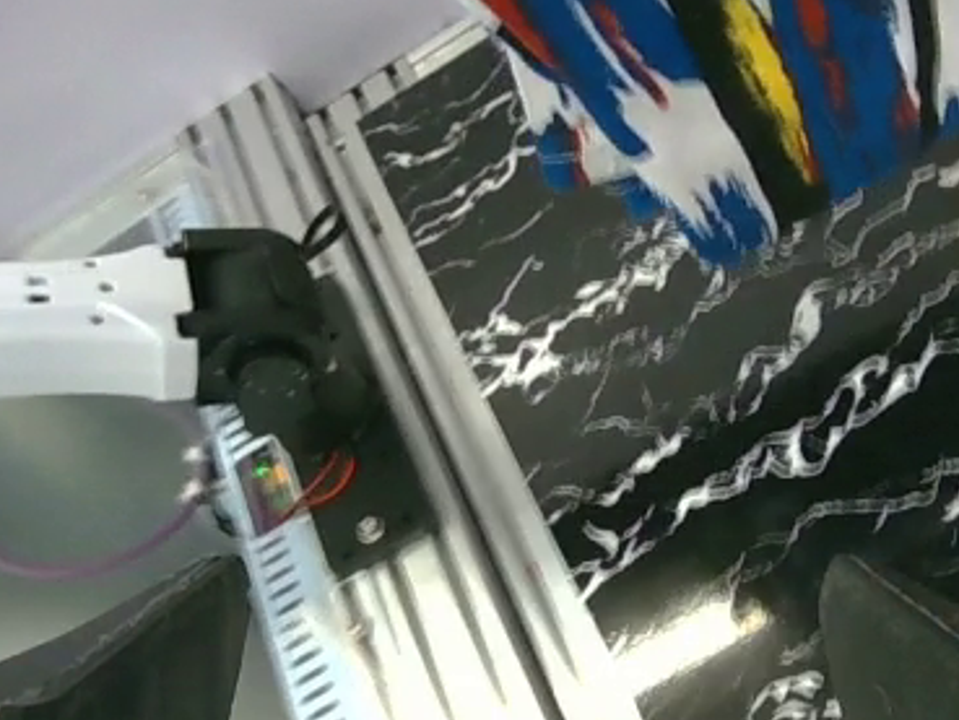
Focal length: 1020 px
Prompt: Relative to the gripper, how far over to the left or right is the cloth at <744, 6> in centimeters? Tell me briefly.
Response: Just about 6.1 cm to the right.

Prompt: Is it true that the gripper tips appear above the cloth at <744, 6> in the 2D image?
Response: No.

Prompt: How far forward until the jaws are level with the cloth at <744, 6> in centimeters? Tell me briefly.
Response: 20.5 cm more.

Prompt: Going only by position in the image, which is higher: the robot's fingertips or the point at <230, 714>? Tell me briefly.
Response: In the image, the robot's fingertips appear higher than the point at <230, 714>.

